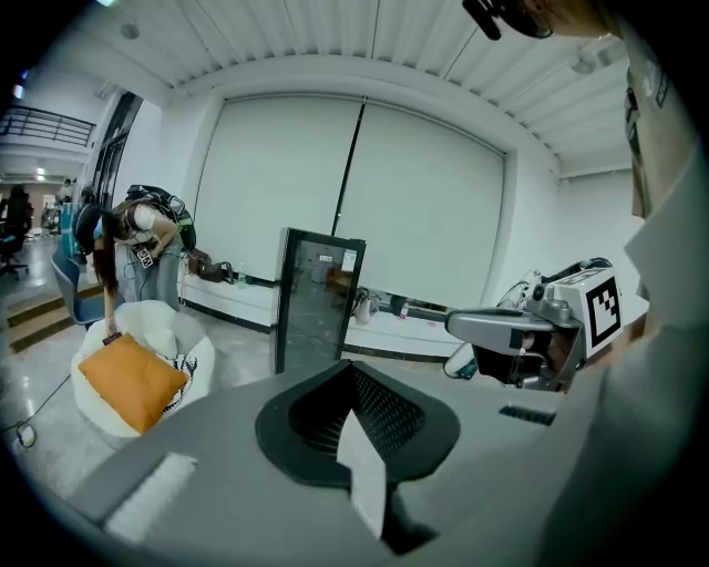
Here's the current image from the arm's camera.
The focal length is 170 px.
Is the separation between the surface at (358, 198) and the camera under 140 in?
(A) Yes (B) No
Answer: A
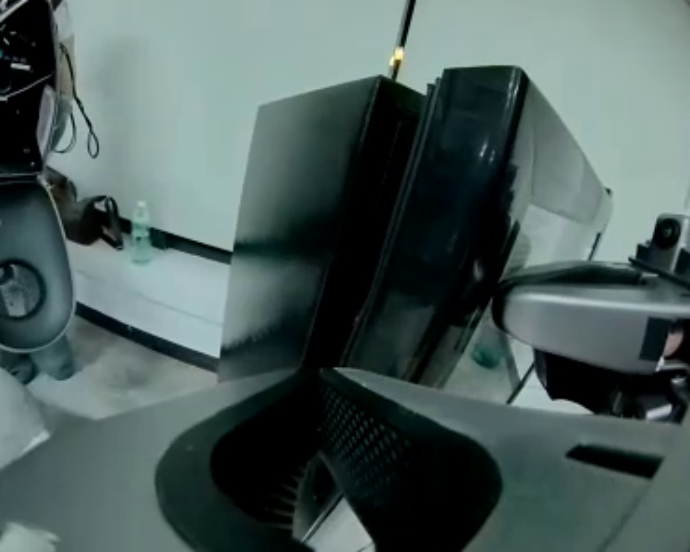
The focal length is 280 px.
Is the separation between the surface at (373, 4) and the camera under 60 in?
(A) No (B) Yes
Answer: B
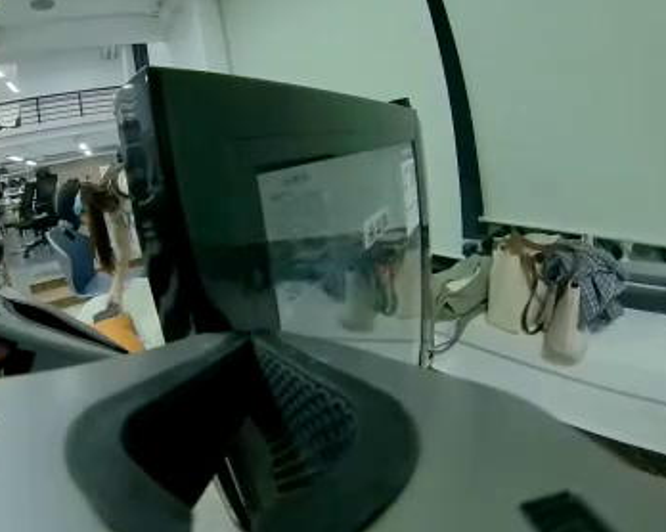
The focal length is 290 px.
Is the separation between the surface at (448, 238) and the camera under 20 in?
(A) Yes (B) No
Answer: B
